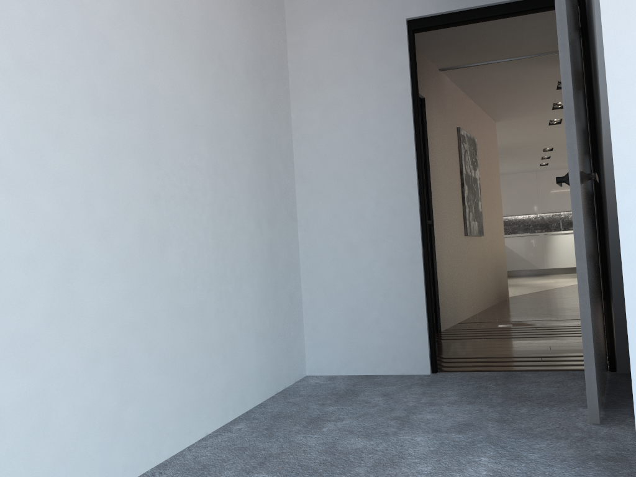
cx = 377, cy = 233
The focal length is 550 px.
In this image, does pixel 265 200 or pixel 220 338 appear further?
pixel 265 200

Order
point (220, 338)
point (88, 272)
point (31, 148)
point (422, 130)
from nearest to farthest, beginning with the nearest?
point (31, 148) → point (88, 272) → point (220, 338) → point (422, 130)

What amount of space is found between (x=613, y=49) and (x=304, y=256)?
2.24m

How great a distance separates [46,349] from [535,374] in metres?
2.34

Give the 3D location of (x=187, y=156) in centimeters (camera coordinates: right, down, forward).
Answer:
(-80, -32, 229)

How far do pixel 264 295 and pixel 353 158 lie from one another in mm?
996

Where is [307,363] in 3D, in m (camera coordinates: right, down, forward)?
(-0.43, 0.79, 3.34)

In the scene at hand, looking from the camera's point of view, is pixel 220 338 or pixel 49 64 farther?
pixel 220 338

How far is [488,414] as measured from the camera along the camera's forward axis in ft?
7.60

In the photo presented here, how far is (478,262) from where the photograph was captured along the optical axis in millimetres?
6253

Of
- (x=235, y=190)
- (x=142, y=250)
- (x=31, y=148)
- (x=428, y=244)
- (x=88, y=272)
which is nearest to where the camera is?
(x=31, y=148)

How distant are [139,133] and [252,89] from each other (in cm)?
102

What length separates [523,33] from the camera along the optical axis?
463 centimetres

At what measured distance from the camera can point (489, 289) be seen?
21.9 feet

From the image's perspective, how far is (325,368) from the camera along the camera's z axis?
3.31m

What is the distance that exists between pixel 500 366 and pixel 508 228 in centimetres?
1082

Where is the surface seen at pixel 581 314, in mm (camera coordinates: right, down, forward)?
(790, 317, 2127)

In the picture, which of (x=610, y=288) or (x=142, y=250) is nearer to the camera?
(x=142, y=250)

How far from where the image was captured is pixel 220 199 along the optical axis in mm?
2526

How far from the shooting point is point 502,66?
5.42 meters

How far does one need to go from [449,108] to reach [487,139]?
173 centimetres

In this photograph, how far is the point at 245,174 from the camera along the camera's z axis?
9.09ft

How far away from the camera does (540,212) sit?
521 inches
